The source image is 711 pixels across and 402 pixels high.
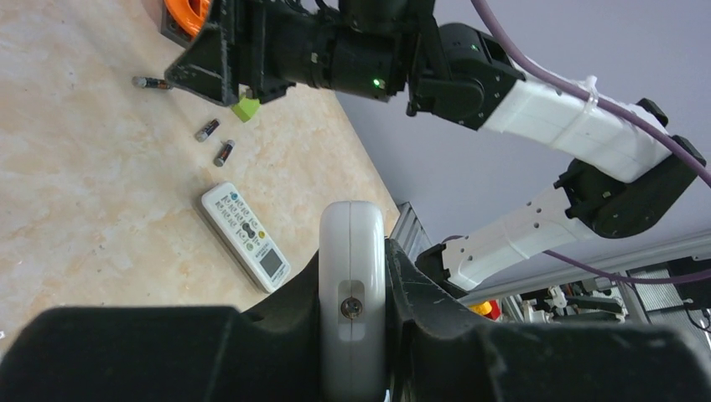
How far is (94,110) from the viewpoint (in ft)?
1.069

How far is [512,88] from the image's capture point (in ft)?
0.950

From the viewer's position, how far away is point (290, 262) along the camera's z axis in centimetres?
47.4

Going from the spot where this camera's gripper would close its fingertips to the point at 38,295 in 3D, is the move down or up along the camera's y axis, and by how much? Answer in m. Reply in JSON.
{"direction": "down", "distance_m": 0.046}

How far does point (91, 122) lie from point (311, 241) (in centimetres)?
29.5

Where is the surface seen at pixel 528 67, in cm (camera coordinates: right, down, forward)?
(14.0, -11.2, 30.2)

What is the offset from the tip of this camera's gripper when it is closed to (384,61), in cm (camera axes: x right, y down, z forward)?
(1.8, -12.7, 13.0)

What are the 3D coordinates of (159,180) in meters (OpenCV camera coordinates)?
(-0.200, -0.020, 0.357)

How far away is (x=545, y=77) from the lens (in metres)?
0.306

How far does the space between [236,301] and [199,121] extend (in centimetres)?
21.3

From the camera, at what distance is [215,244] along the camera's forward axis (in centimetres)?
38.6

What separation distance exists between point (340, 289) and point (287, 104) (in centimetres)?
55.7

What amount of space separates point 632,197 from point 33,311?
1.695ft

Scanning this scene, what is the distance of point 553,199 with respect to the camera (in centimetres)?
43.4

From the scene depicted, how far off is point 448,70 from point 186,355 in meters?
0.277

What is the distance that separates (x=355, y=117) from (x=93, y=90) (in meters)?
0.545

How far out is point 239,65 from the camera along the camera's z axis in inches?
11.82

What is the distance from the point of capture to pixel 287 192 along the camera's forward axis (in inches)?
20.48

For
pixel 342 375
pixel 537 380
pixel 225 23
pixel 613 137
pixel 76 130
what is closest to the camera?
pixel 537 380

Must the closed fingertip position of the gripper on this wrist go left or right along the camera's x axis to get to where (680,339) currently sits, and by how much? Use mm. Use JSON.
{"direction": "right", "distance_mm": 30}

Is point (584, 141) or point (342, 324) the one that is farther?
point (584, 141)

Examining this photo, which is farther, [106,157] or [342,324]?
[106,157]

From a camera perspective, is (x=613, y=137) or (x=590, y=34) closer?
(x=613, y=137)

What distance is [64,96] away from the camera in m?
0.309

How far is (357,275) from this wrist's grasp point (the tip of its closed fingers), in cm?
6.2

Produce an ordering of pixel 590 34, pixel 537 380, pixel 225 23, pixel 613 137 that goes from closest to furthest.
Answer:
1. pixel 537 380
2. pixel 225 23
3. pixel 613 137
4. pixel 590 34

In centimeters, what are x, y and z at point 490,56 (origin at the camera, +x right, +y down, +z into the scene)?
(10.3, -11.5, 28.7)
